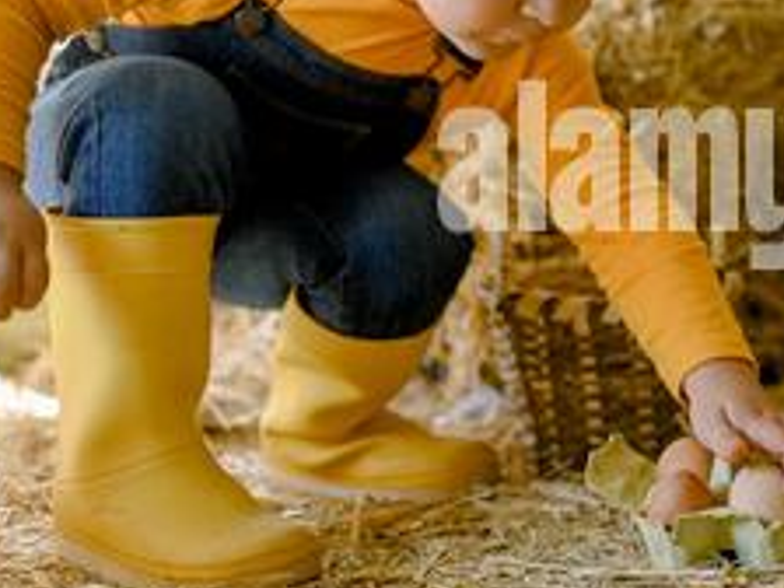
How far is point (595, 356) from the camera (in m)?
1.73
